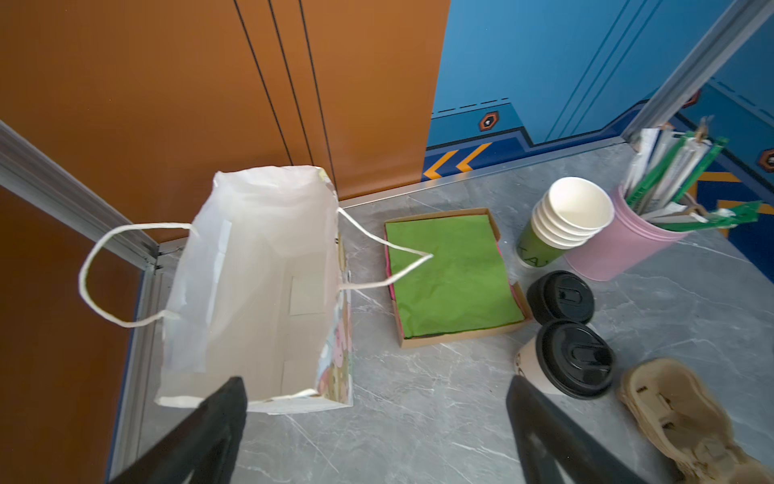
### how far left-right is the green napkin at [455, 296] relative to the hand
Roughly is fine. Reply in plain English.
My estimate is 13 cm right.

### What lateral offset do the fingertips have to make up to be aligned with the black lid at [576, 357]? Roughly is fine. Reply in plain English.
Maybe 24 cm right.

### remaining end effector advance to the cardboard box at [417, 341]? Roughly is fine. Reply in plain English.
24 cm ahead.

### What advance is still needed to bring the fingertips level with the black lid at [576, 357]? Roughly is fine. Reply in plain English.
About 17 cm.

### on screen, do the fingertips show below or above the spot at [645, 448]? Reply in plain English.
In the 2D image, the fingertips are above the spot at [645, 448].

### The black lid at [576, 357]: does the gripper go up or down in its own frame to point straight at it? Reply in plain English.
It's down.

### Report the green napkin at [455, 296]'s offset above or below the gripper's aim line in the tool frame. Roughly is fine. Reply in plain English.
It's 19 cm down.

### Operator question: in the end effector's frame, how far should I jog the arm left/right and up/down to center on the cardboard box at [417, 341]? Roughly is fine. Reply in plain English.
You'd move 6 cm right and 23 cm down.

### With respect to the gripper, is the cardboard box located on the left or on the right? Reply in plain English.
Right, I think.

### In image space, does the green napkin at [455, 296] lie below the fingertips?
No.

